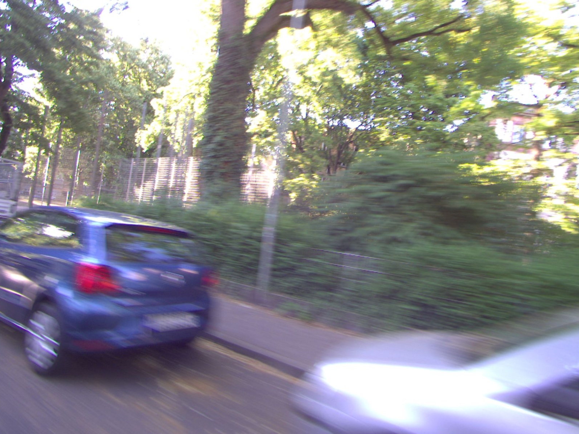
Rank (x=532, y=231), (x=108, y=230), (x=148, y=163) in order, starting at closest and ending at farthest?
(x=108, y=230)
(x=532, y=231)
(x=148, y=163)

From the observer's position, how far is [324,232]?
22.0 ft

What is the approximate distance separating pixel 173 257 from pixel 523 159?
5502 millimetres

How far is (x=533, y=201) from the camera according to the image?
235 inches

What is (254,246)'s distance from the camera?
6.91m

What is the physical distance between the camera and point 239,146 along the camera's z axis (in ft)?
34.1

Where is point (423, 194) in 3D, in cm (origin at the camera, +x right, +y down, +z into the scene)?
(229, -37, 600)

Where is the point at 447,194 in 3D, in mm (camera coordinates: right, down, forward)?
(2624, -365, 5782)

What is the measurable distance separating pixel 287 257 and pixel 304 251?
0.34m

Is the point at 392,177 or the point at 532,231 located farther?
the point at 392,177

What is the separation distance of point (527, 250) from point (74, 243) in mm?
6535

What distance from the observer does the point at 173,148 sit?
1897 cm

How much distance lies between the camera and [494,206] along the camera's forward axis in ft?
19.9

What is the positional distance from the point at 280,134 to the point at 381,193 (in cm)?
213

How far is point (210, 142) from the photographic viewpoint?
10320 millimetres

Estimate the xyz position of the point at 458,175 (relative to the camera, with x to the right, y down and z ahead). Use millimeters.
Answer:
(2993, -714, 6184)

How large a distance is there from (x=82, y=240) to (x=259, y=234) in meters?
3.57

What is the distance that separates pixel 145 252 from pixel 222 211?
342 centimetres

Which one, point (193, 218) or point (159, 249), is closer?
point (159, 249)

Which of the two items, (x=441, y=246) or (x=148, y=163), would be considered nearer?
(x=441, y=246)

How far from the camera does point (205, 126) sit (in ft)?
34.3

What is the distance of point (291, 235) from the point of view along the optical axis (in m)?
7.13

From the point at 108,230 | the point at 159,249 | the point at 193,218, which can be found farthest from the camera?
the point at 193,218
